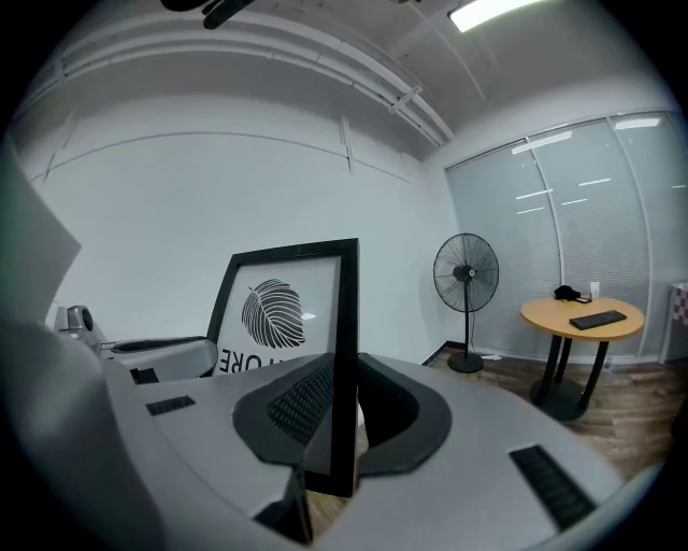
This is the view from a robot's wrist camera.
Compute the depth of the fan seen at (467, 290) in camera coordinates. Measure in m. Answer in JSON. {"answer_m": 1.44}
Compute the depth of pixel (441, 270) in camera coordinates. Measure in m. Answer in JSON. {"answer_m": 1.64}
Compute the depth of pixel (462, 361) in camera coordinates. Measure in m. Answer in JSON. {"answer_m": 1.49}
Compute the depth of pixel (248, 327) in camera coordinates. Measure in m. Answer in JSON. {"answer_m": 0.13}
